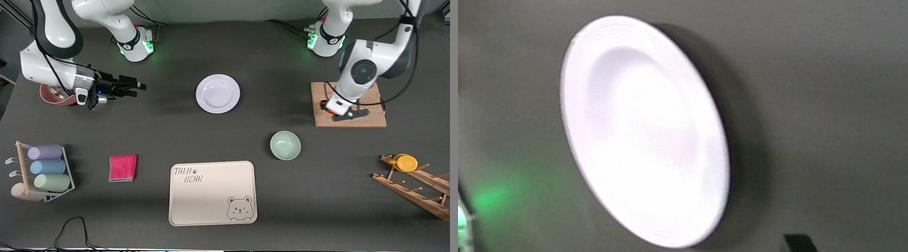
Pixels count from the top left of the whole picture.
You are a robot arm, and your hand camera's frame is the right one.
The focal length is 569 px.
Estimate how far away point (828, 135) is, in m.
0.408
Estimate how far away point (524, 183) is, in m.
0.786
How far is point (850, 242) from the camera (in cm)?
41.4
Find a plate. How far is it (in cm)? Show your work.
Pixel: (646, 132)
Edges: (591, 24), (701, 242)
Span in pixels = sqrt((701 - 591)^2 + (242 - 24)^2) = 244 px
Actual span ≈ 21.8 cm
Distance from the camera = focal length * actual span / span in pixels = 569 * 21.8 / 244 = 50.8 cm
